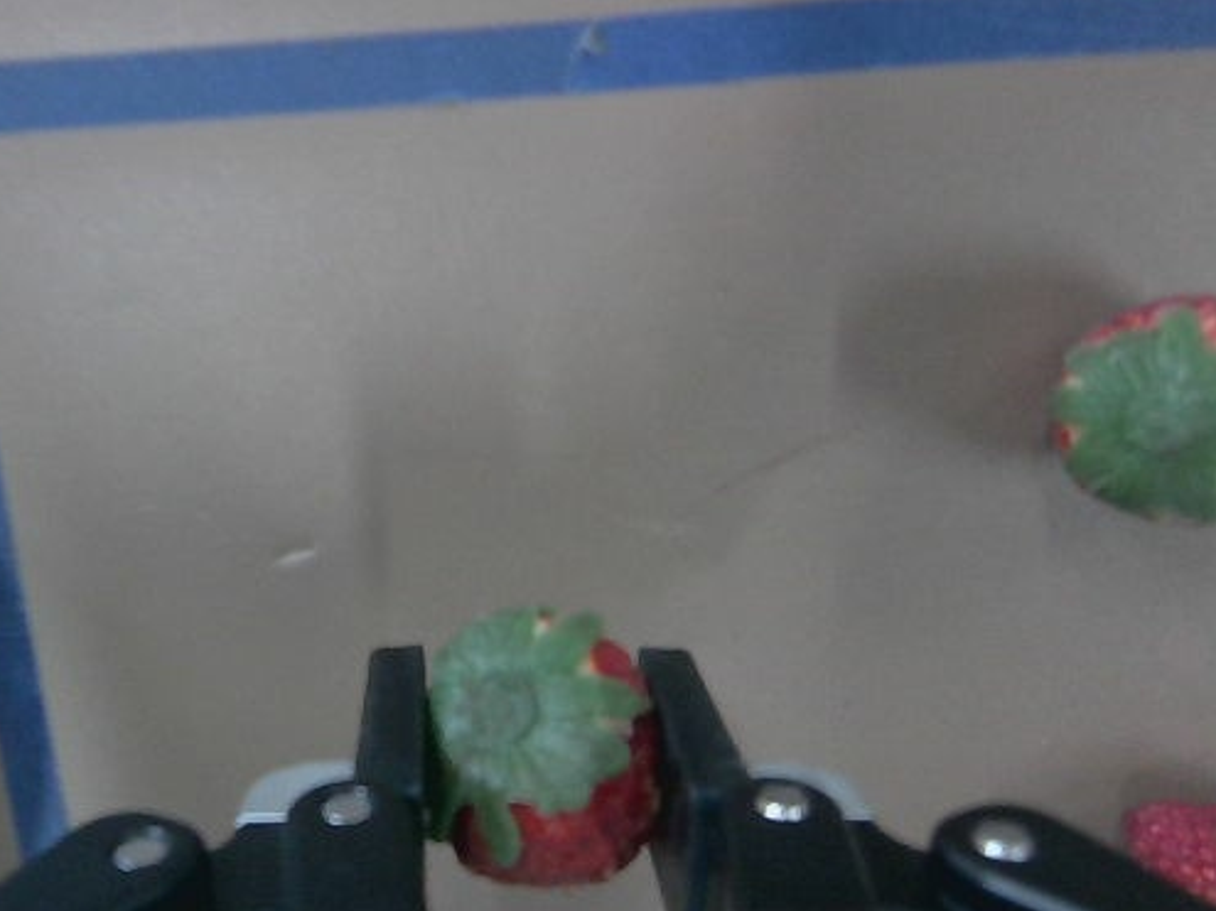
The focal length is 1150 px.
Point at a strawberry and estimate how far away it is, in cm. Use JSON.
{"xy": [544, 742], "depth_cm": 13.5}
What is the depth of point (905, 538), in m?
0.185
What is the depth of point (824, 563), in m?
0.186
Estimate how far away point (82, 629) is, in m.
0.191
